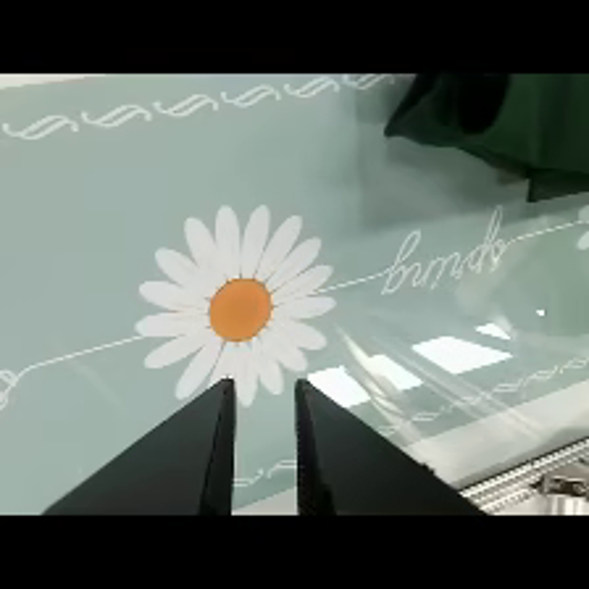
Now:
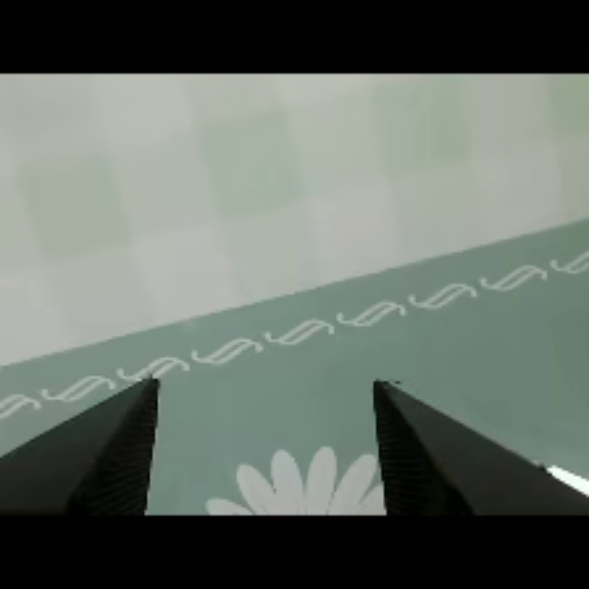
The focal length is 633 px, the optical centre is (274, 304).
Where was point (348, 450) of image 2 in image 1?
[280, 211]
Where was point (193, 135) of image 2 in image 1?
out of view
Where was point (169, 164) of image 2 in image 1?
out of view
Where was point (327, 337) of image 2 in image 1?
[272, 104]
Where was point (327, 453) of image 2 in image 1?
[262, 211]
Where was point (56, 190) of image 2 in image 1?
out of view
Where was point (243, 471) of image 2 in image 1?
[191, 223]
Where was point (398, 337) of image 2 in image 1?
[329, 113]
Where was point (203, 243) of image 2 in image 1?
out of view
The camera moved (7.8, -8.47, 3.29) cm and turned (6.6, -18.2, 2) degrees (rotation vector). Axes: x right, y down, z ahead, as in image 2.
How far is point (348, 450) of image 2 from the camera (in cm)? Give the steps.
Same point in image 1: (280, 211)
Lens distortion: small
Corrected for the turn = (280, 211) rotated by (-6.6, 18.2, -2) degrees = (486, 278)
Shift in y = 278 - 450 = -172 px
Pixels from centre = 278 - 304 = -26 px
Depth = (focal length × move down - pixels from centre × move ahead) / shift = (633 × (-8.47) - (-26) × 3.29) / (-172) = (-5361.51 - (-85.54)) / (-172) = -5275.97 / (-172) = 30.7 cm
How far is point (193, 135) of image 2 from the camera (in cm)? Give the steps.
Same point in image 1: out of view, so can't triangulate
Estimated depth ≈ 27.1 cm
